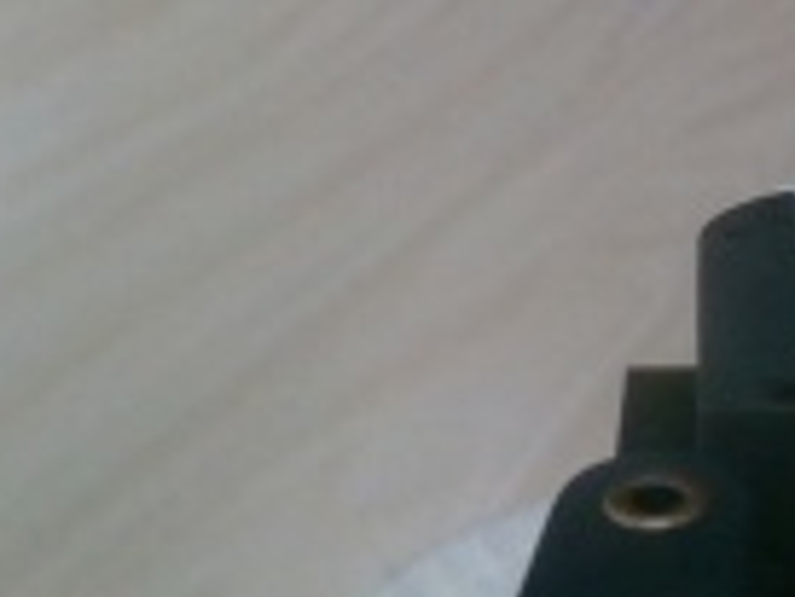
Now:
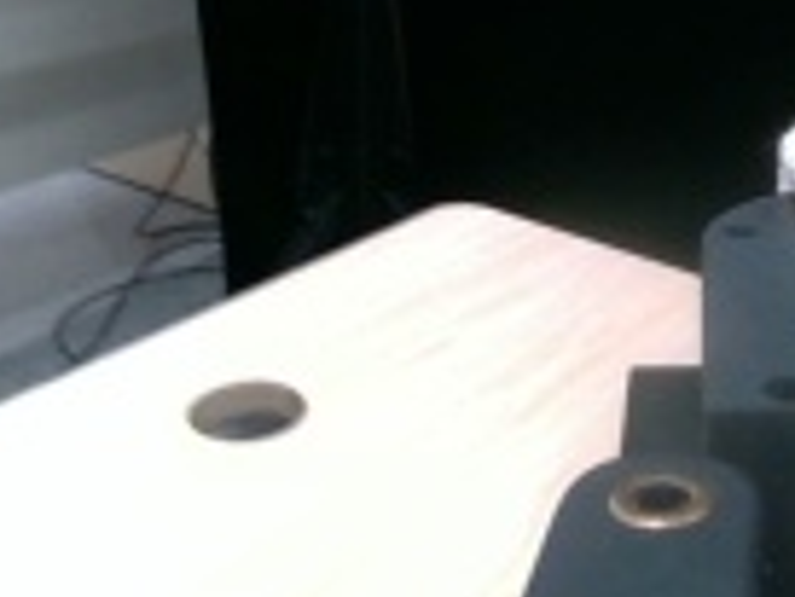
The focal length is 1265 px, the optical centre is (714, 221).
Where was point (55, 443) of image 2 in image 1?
out of view
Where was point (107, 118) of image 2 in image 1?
out of view
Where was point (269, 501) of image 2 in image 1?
out of view
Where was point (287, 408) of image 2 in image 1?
out of view
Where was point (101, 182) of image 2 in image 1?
out of view
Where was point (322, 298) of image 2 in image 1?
out of view
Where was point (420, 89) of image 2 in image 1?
out of view
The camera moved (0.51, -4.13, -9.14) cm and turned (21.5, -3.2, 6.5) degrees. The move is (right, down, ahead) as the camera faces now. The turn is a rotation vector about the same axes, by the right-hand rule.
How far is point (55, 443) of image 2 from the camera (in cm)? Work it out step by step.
Same point in image 1: out of view, so can't triangulate
Depth ≈ 52.3 cm
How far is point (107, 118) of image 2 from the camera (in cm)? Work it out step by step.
Same point in image 1: out of view, so can't triangulate
Depth ≈ 169.9 cm
